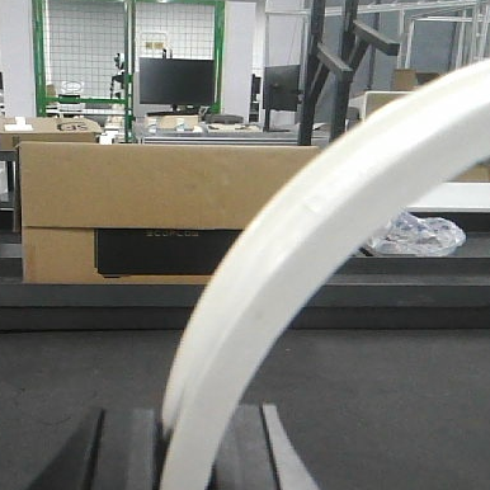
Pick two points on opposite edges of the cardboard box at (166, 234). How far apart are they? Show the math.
Real span ≈ 21.2 cm
Opposite edges: (166, 282), (168, 147)
Span in the image = √((168 - 166)² + (282 - 147)²) = 135 px
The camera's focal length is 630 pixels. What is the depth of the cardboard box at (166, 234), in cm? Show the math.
Distance from the camera = focal length × real span / span in the image = 630 × 21.2 / 135 = 98.9 cm
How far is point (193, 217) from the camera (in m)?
0.973
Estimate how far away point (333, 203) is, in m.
0.081
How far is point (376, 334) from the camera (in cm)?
101.1
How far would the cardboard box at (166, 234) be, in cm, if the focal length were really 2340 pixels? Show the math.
Distance from the camera = focal length × real span / span in the image = 2340 × 21.2 / 135 = 367.5 cm
